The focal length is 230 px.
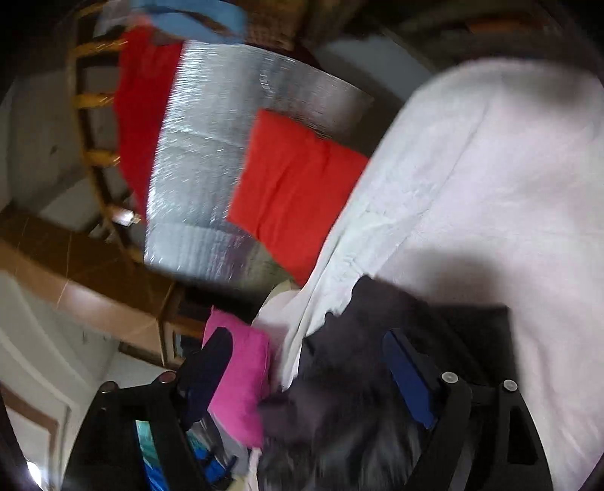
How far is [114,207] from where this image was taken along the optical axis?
29.71 inches

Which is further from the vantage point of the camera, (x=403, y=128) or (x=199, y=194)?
(x=199, y=194)

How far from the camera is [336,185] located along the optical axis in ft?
1.720

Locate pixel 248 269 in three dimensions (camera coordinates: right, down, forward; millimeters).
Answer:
(-243, 21, 973)

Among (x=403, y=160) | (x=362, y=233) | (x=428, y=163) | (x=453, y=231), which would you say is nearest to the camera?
(x=453, y=231)

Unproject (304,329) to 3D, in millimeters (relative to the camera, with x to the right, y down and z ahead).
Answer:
(-3, 140, 495)

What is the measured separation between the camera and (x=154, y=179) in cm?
66.0

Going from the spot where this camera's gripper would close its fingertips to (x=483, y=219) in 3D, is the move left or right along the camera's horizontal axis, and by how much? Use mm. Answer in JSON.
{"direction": "right", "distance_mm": 177}

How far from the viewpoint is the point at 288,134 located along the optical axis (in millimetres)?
556

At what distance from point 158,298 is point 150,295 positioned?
0.133 ft

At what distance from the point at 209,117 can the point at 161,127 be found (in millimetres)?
178

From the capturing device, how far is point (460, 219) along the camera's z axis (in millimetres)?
210

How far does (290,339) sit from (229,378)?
18.4 cm

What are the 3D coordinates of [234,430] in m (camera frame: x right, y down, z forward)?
(-0.192, 0.443, 0.484)

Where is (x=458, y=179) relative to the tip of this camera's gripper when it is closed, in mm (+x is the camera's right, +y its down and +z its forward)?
(182, -138, 92)

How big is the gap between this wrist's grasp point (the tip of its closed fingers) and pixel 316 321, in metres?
0.338

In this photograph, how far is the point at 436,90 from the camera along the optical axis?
0.279 meters

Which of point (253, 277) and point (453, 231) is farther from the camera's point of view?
point (253, 277)

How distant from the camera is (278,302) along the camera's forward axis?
643 mm

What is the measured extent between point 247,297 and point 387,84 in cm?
104.7

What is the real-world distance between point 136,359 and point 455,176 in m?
5.023

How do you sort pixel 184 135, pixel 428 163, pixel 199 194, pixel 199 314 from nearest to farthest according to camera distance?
pixel 428 163, pixel 184 135, pixel 199 194, pixel 199 314

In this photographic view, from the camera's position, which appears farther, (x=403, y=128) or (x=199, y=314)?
(x=199, y=314)

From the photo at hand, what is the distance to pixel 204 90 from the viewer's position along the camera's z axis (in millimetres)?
497

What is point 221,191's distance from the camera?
0.736m

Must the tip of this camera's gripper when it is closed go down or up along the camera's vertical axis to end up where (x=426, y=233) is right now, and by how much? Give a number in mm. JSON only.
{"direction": "up", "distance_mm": 74}

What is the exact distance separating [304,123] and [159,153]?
494 mm
